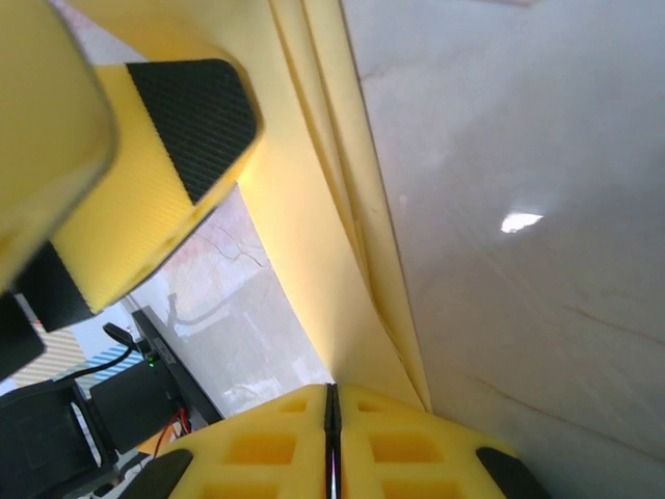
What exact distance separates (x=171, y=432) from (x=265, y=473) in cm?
35.1

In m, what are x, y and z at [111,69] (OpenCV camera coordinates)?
(-0.040, -0.034, 0.076)

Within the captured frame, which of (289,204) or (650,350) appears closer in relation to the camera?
(650,350)

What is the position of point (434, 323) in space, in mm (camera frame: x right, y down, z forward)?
(17, 12, 65)

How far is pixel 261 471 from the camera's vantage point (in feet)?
0.19

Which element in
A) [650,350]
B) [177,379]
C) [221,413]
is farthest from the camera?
[177,379]

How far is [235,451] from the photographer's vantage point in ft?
0.22

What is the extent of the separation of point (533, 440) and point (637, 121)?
0.04m

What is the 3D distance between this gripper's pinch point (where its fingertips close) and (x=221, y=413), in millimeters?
209

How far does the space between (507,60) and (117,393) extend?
0.37 metres

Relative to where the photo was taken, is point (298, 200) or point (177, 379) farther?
point (177, 379)

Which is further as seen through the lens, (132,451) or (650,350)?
(132,451)

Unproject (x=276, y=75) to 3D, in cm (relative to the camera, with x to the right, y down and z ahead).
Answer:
(-0.9, -3.0, 7.0)

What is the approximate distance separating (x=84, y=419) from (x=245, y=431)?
1.045ft

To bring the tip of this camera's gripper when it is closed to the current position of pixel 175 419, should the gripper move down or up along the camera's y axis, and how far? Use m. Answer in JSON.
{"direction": "down", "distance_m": 0.108}

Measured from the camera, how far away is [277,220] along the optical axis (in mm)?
89

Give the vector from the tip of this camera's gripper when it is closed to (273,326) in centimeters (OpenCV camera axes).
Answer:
(-1.8, -1.2, 3.2)

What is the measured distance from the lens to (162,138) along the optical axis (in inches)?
3.11

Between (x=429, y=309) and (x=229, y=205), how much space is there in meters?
0.07

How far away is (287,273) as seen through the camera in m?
0.10

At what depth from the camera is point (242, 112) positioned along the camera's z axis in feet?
0.25

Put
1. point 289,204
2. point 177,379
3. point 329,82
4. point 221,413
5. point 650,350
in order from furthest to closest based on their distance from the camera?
point 177,379 > point 221,413 > point 289,204 > point 329,82 > point 650,350

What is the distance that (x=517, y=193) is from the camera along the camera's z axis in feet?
0.15

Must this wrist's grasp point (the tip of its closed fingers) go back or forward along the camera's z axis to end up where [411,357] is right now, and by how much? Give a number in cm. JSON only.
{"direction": "back", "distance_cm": 2.0}

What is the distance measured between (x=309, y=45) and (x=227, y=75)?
2.0 cm

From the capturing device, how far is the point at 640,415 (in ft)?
0.15

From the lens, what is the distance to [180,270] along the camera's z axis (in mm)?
198
